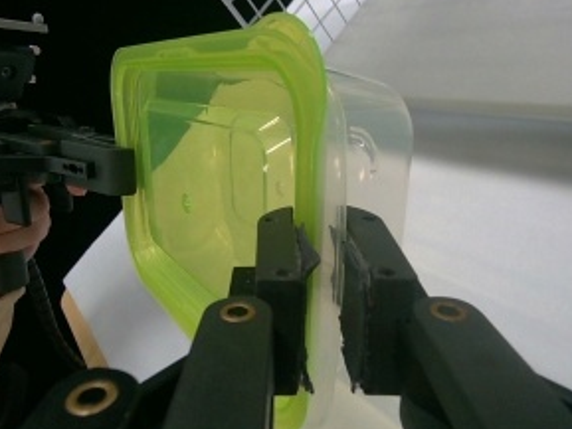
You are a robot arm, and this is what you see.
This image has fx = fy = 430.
Question: What depth would a depth sensor at the camera report for point (543, 143)?
Answer: 24.2 centimetres

Question: If you measured straight from point (256, 319) to point (76, 163) with a ruler, what would you get?
Answer: 17.7 centimetres

Question: How far does the camera sit from point (119, 163)?
Answer: 21.6 centimetres

Question: Please report the distance between the lens and point (131, 352).
Answer: 35.6 centimetres

Question: Is point (76, 163) or is point (400, 333) the farther one from the camera?
Answer: Point (76, 163)

